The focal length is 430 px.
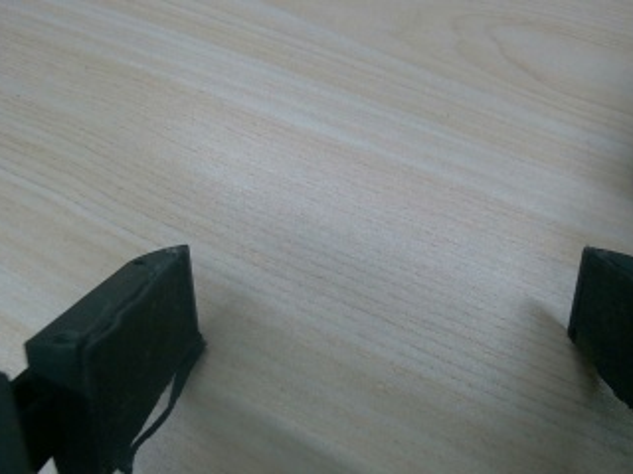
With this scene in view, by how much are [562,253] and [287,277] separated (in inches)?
2.81

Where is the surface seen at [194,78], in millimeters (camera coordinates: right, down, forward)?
(-40, -53, 144)

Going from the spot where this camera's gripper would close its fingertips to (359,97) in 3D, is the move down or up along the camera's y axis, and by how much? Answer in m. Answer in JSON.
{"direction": "up", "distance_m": 0.051}

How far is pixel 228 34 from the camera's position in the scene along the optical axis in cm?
15.4

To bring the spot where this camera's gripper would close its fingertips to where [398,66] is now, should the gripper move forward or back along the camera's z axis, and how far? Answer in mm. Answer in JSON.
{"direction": "forward", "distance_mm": 30}

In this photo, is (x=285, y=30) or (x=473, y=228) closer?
(x=473, y=228)

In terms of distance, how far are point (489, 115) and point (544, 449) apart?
9.3 cm

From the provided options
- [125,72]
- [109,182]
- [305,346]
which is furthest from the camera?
[125,72]

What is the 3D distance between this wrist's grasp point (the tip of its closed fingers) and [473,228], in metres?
0.027

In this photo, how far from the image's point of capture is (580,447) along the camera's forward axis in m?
0.087

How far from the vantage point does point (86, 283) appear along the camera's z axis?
0.368ft

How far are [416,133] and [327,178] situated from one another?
0.103 feet

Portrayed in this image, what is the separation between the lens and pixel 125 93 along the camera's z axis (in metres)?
0.143

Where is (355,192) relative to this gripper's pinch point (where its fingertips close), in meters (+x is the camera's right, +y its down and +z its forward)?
(-0.006, -0.019, 0.008)

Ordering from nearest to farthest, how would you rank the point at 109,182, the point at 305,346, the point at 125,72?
the point at 305,346 → the point at 109,182 → the point at 125,72

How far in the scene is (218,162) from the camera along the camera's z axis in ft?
0.418

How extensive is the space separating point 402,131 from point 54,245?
10.2 cm

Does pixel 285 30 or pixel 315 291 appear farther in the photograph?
pixel 285 30

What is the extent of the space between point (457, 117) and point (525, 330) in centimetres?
6.7

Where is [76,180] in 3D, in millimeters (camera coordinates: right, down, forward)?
(-69, -16, 127)

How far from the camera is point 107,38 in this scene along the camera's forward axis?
15.6 centimetres

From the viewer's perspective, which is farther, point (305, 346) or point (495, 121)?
point (495, 121)

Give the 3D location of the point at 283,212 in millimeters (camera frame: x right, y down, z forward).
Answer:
(-9, -7, 118)

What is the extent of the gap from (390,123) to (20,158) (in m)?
0.111

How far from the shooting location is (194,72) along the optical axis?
0.145 metres

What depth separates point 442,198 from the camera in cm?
11.7

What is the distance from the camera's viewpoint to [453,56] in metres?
0.143
